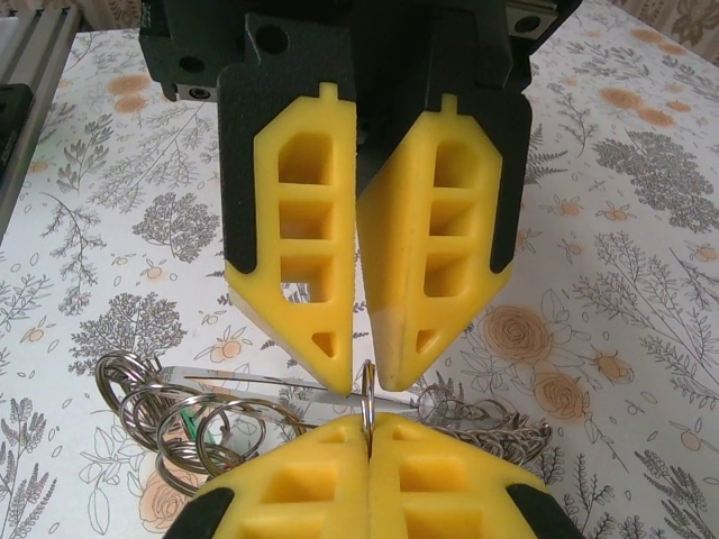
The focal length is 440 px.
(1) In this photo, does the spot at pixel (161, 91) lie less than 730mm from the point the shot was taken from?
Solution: Yes
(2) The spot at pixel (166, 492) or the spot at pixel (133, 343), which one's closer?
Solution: The spot at pixel (166, 492)
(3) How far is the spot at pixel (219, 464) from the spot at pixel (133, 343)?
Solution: About 96mm
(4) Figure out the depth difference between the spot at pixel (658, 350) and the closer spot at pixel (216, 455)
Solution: About 56mm
